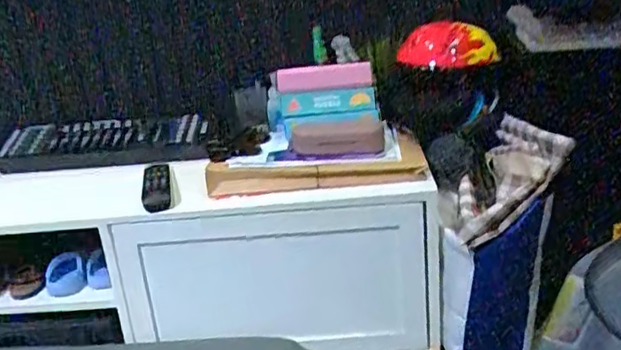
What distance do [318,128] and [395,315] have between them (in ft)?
1.213

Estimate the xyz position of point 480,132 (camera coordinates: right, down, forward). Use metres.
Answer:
(0.310, -0.078, 1.109)

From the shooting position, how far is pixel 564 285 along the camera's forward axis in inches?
43.08

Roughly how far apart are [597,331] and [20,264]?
3.428ft

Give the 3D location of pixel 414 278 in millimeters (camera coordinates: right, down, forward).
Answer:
(186, 184, 1089)

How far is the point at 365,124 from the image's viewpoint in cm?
117.6

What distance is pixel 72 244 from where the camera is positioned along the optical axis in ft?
3.627

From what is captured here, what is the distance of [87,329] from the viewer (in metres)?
1.167

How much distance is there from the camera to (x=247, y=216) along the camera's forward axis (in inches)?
42.34

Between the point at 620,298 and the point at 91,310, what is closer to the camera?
the point at 620,298

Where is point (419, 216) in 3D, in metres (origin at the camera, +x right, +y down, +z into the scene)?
(0.188, 0.072, 1.050)

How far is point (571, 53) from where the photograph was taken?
0.983 metres

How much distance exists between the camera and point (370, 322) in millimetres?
1126

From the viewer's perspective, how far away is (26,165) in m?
1.370

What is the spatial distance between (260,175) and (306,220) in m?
0.113

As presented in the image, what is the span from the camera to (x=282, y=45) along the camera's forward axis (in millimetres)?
1146

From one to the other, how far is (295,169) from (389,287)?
10.76 inches

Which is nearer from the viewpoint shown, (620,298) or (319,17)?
(620,298)

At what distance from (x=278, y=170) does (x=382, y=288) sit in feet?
0.936

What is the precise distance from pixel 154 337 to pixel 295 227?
14.57 inches
